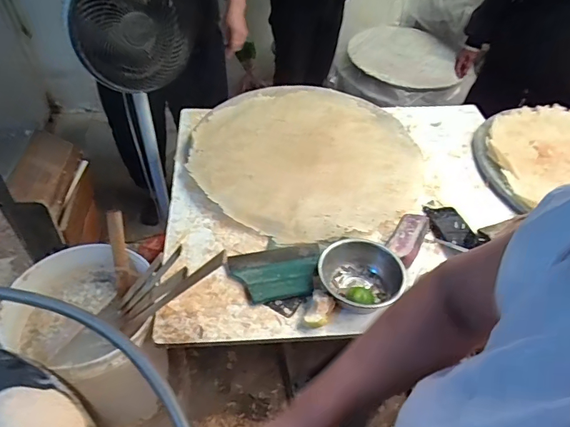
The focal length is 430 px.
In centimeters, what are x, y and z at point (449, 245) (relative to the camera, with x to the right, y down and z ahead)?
(36.6, 7.1, 95.3)

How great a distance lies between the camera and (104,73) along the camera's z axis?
1.008 metres

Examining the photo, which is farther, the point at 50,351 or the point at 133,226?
the point at 133,226

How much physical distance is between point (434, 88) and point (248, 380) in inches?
58.20

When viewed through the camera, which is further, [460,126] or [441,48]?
[441,48]

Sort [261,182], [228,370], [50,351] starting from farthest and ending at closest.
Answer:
[228,370]
[261,182]
[50,351]

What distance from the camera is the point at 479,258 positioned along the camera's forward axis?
0.401m

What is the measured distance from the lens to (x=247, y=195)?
1022 mm

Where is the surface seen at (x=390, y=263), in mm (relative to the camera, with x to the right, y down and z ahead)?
(217, 102, 884)

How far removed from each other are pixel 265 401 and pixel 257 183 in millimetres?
734

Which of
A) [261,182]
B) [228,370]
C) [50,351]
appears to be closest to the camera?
[50,351]

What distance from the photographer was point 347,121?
4.072 feet

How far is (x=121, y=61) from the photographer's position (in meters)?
1.014

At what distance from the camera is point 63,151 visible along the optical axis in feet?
4.555

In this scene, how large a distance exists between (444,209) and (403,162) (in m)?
0.169

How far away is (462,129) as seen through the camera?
128.7cm

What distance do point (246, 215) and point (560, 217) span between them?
0.761m

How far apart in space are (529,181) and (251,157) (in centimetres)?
70.9

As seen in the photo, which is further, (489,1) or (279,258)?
(489,1)

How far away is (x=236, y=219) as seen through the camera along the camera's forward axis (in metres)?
0.973

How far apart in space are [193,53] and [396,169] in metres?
0.795

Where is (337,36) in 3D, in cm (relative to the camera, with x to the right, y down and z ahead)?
(25.0, -84.1, 204.1)

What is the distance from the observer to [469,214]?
3.394ft
